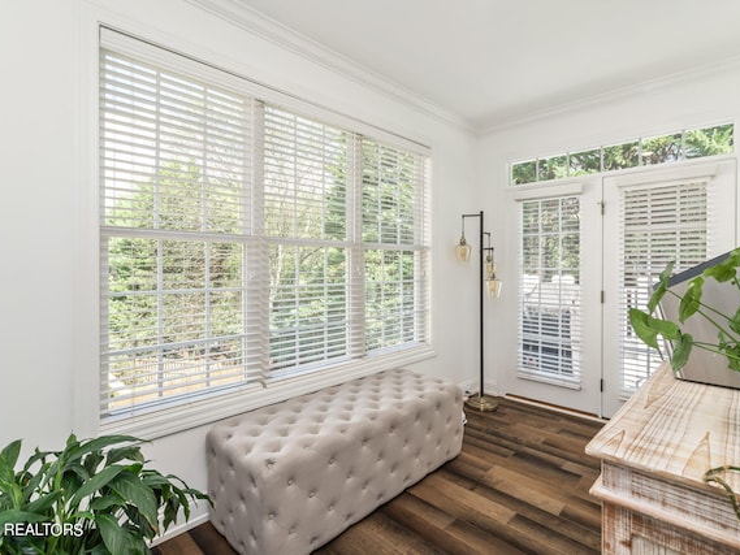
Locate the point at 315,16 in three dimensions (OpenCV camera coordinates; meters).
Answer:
(-0.32, -1.55, 2.27)

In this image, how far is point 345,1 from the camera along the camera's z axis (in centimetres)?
214

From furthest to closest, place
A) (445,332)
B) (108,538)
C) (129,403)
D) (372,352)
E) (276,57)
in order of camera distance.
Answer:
(445,332), (372,352), (276,57), (129,403), (108,538)

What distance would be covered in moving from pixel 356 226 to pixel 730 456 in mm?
2444

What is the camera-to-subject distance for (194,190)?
2098mm

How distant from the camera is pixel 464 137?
13.0ft

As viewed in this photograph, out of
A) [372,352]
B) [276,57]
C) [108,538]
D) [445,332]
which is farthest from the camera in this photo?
[445,332]

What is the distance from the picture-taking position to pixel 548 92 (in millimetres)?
3215

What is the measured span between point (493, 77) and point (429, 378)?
2.39 metres

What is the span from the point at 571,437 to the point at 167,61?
367 centimetres

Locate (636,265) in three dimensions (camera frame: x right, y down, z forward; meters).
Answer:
(2.22, -0.10, 3.09)

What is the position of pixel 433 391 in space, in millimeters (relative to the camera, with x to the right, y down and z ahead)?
(437, 776, 2570)

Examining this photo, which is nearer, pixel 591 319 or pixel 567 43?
pixel 567 43

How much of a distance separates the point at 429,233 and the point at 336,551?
99.9 inches

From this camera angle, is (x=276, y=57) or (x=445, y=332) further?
(x=445, y=332)

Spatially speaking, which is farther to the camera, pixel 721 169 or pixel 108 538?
pixel 721 169

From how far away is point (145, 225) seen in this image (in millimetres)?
1948

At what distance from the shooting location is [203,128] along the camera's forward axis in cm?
212

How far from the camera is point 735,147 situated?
2661 millimetres

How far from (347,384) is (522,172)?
2.71 metres

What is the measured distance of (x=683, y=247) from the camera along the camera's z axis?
287 cm

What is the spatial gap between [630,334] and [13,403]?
13.0ft

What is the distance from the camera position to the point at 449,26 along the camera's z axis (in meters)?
2.34
